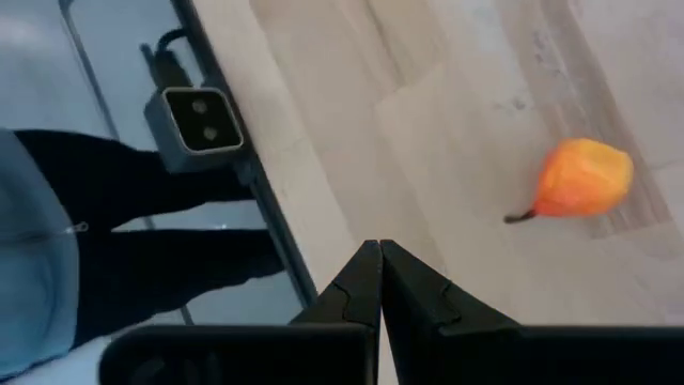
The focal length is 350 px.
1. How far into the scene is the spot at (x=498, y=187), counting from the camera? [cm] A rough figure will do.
16cm.
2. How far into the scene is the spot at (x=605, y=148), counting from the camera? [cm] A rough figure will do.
12cm.
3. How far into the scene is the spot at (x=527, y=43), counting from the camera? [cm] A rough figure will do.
14cm.
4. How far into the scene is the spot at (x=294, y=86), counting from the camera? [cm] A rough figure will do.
21cm.
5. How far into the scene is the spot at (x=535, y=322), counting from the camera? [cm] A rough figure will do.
17cm.
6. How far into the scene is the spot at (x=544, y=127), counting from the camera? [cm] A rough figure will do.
15cm.
